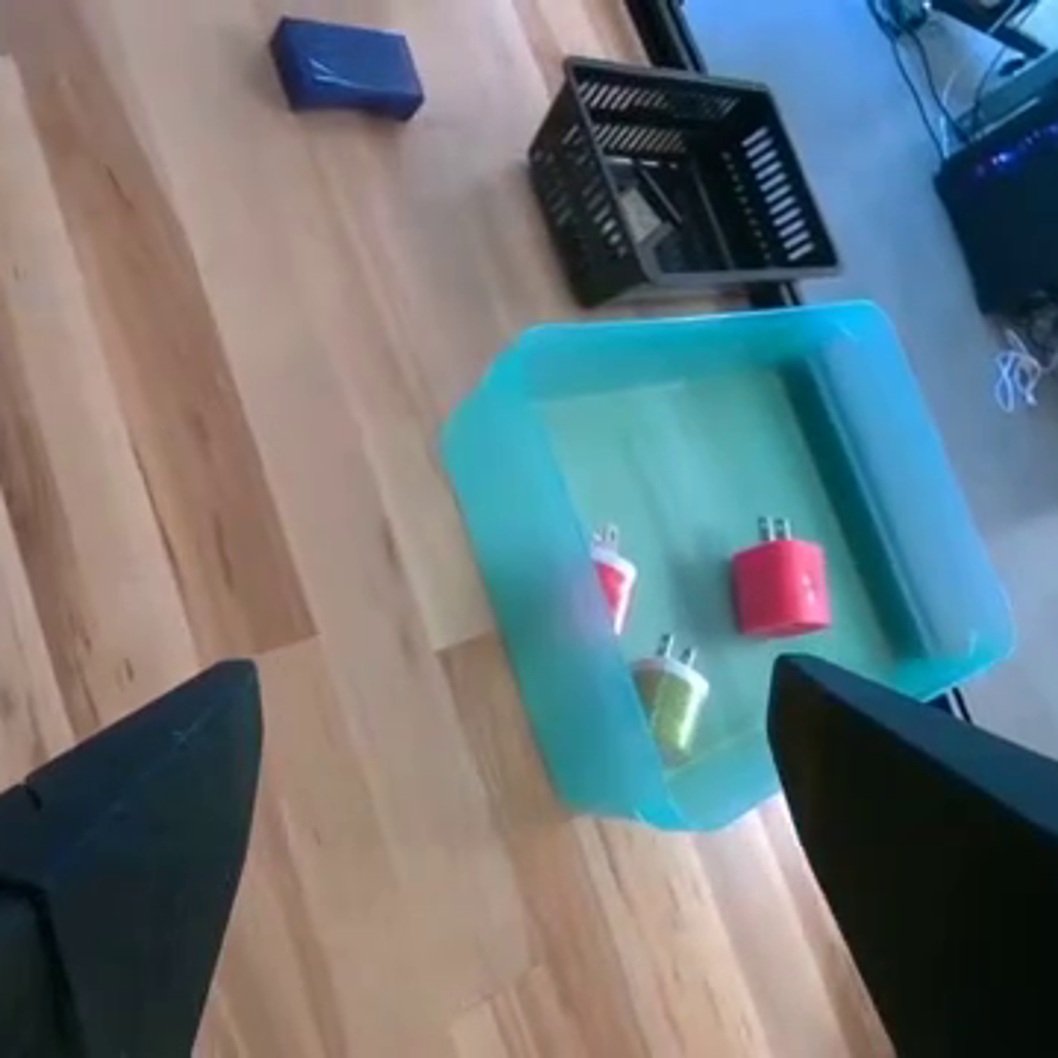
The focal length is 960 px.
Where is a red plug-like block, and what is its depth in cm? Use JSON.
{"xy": [783, 592], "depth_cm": 42.8}
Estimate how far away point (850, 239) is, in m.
2.176
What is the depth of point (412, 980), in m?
0.317
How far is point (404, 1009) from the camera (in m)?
0.313
